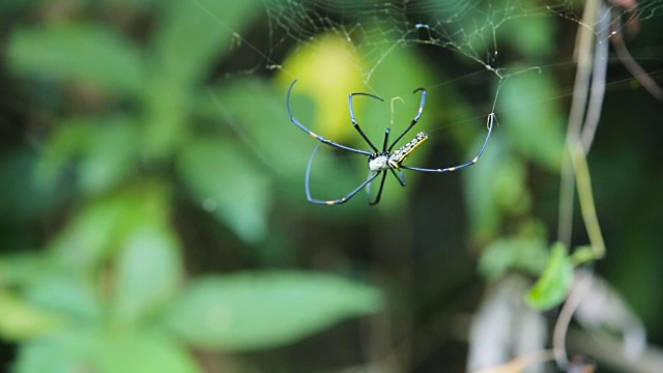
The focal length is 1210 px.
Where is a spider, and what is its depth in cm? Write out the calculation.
Position in the image: (381, 155)
Opposite edges: (311, 155), (485, 147)
Span in the image = sqrt((485 - 311)**2 + (155 - 147)**2) = 174 px
Actual span ~ 10.0 cm
Distance from the camera = focal length * actual span / span in the image = 1210 * 10.0 / 174 = 69.5 cm
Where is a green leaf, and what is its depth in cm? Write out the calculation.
Position in the image: (266, 309)
Opposite edges: (169, 319), (380, 296)
Span in the image = sqrt((380 - 169)**2 + (319 - 296)**2) = 212 px
Actual span ~ 13.0 cm
Distance from the camera = focal length * actual span / span in the image = 1210 * 13.0 / 212 = 74.2 cm
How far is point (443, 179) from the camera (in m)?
0.92
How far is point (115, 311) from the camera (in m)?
0.73
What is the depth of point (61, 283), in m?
0.73
